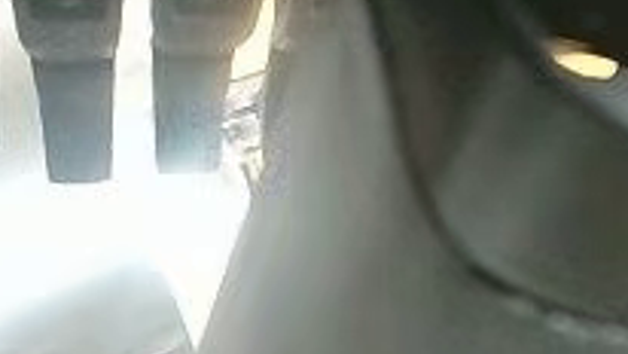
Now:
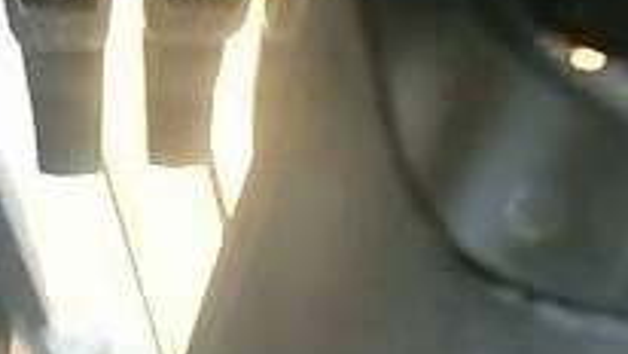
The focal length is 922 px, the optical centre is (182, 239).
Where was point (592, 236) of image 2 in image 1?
on the gripper
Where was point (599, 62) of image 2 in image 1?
on the gripper
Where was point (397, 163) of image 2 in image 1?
on the gripper
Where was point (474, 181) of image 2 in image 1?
on the gripper
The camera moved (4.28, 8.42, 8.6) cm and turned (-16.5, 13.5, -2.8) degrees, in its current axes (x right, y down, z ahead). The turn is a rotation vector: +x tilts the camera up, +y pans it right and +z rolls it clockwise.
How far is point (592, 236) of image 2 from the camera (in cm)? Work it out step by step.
In image 1: it moves with the camera, so can't triangulate
Estimated depth ~ 4.9 cm
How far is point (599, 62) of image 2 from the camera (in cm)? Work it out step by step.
In image 1: it moves with the camera, so can't triangulate
Estimated depth ~ 4.8 cm
